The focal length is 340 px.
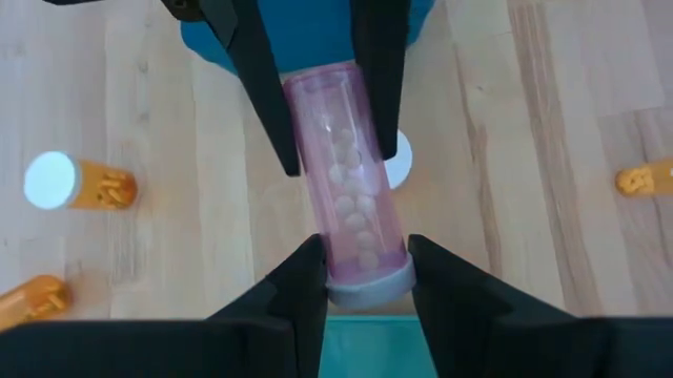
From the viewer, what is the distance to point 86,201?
267 mm

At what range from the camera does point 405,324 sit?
257 mm

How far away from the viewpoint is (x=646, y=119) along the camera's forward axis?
24.7cm

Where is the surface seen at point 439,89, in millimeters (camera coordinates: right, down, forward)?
(81, -83, 276)

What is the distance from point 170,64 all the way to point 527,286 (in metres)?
0.36

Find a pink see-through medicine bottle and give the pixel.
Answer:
(347, 180)

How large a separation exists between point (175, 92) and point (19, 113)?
17.6cm

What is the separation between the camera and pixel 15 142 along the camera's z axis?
1.119ft

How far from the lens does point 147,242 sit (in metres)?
0.30

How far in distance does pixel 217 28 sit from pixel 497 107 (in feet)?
0.78

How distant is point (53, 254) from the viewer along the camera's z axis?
31.9cm

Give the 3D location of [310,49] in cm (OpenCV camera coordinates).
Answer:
(-2.1, -10.4, 24.9)

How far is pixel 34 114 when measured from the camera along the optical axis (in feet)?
1.12

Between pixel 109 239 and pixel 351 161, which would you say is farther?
pixel 109 239

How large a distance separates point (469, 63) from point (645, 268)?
0.20m

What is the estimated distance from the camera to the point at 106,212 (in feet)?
1.03

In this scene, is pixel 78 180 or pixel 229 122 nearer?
pixel 78 180

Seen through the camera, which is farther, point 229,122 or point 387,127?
point 229,122
